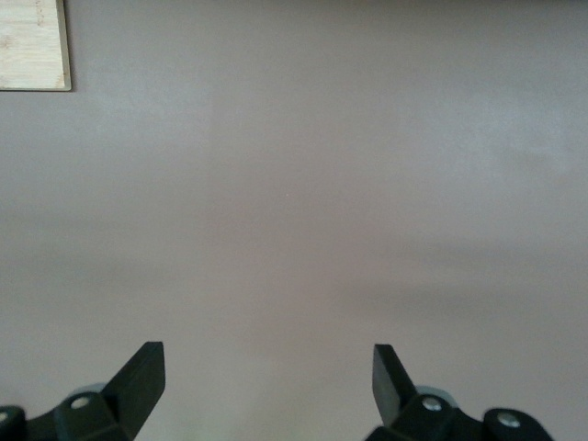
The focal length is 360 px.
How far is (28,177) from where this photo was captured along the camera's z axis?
1.891ft

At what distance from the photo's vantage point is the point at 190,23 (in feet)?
1.735

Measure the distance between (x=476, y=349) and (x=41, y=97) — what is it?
83.7 cm

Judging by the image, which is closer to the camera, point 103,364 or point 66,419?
point 66,419

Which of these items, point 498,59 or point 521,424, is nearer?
point 521,424

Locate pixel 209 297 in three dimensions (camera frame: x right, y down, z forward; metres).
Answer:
(-0.151, 0.130, 0.614)

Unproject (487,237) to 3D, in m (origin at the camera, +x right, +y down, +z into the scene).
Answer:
(0.318, 0.026, 0.588)

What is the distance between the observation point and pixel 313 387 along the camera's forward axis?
2.118 ft

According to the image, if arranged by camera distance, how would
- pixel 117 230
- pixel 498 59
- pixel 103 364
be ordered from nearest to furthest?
pixel 498 59 < pixel 117 230 < pixel 103 364

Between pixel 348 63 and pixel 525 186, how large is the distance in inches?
13.61

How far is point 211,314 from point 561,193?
0.618 meters

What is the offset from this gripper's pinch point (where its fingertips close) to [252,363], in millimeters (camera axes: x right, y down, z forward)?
(-68, 195, 474)

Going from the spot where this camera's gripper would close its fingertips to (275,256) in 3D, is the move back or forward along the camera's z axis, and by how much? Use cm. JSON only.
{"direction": "forward", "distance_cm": 43.4}

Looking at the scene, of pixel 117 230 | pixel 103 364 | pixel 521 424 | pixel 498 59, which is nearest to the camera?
pixel 521 424

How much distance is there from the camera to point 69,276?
23.97 inches

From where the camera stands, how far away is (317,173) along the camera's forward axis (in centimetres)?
57.1

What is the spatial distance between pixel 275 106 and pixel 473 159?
326 millimetres

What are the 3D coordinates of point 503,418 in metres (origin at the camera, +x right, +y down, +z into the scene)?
(0.056, 0.054, 0.096)

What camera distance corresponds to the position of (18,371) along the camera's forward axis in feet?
2.115

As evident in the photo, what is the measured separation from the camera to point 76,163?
0.571m

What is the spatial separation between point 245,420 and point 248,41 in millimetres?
656

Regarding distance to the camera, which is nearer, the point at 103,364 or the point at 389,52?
the point at 389,52

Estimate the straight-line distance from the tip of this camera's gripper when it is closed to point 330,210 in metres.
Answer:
0.431

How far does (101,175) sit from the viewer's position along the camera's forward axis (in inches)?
22.63

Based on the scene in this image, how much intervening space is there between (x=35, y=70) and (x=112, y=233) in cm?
27.1

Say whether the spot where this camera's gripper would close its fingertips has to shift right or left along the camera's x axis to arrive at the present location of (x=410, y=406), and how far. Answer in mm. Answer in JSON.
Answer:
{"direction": "right", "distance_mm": 45}

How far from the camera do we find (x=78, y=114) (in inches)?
21.90
